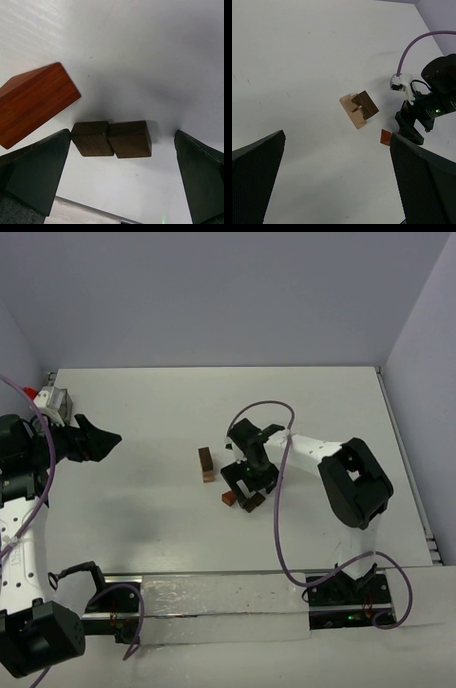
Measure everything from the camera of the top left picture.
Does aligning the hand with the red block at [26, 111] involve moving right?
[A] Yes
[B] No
[B]
